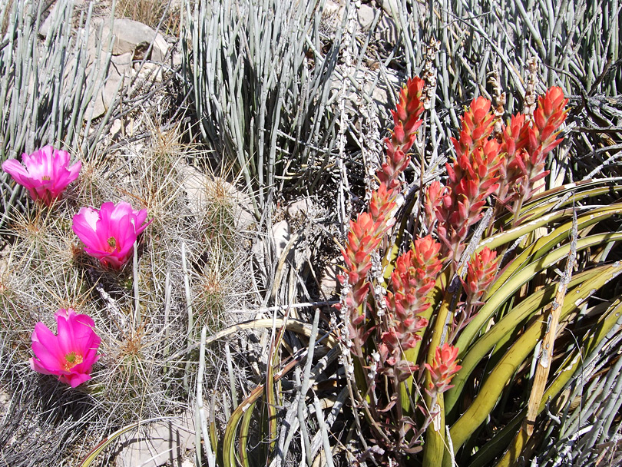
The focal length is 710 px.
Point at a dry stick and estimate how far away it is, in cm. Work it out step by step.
Location: (550, 335)
Edges: (527, 435), (575, 210)
Apparent size = √((575 − 527)² + (435 − 210)²) = 230 px
Actual size ≈ 19.3 cm
Depth = focal length × actual size / apparent size = 710 × 19.3 / 230 = 59.6 cm
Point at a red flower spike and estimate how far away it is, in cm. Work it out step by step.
Location: (537, 144)
Edges: (513, 210), (559, 87)
Apparent size = √((559 − 513)² + (210 − 87)²) = 131 px
Actual size ≈ 11.6 cm
Depth = focal length × actual size / apparent size = 710 × 11.6 / 131 = 62.9 cm
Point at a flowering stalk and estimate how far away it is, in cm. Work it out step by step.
Location: (465, 180)
Edges: (444, 254), (488, 101)
Apparent size = √((488 − 444)² + (254 − 101)²) = 159 px
Actual size ≈ 13.8 cm
Depth = focal length × actual size / apparent size = 710 × 13.8 / 159 = 61.6 cm
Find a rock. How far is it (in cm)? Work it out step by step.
Location: (135, 39)
Edges: (103, 28), (168, 50)
Apparent size = √((168 − 103)² + (50 − 28)²) = 69 px
Actual size ≈ 10.4 cm
Depth = focal length × actual size / apparent size = 710 × 10.4 / 69 = 107.0 cm
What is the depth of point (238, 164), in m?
0.908
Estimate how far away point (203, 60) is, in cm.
90.4
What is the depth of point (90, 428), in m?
0.749
